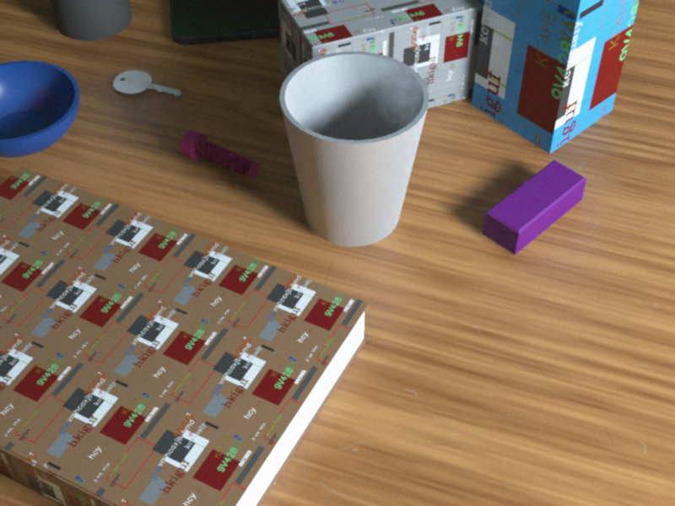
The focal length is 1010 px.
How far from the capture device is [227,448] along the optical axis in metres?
0.488

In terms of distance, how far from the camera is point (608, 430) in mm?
532

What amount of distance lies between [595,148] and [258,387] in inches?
12.27

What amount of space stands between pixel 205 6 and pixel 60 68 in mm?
145

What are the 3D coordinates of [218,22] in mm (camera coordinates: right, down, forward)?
(-92, -178, 778)

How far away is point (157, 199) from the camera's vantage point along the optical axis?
2.145 feet

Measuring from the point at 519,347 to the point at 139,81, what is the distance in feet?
1.134

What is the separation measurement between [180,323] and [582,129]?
1.058 ft

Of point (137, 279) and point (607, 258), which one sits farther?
point (607, 258)

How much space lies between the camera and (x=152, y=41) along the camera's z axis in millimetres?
774

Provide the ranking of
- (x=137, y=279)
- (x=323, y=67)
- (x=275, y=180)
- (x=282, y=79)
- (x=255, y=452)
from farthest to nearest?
(x=282, y=79), (x=275, y=180), (x=323, y=67), (x=137, y=279), (x=255, y=452)

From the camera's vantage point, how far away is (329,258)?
2.027 feet

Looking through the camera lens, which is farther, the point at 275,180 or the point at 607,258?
the point at 275,180

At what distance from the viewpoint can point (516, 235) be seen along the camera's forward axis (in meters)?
0.607

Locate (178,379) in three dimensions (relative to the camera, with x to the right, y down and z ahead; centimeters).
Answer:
(-8.1, 6.5, 51.6)

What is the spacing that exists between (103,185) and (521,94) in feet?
0.932

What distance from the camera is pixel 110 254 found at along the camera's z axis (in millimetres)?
577

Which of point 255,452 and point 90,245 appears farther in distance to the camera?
point 90,245

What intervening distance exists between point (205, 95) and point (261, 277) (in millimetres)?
213

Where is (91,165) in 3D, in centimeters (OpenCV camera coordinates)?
(-16.5, -5.9, 67.6)

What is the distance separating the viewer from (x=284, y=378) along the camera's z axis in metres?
0.517

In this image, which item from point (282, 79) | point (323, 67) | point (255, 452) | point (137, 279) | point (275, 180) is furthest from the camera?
point (282, 79)

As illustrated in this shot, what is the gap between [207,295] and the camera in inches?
21.88
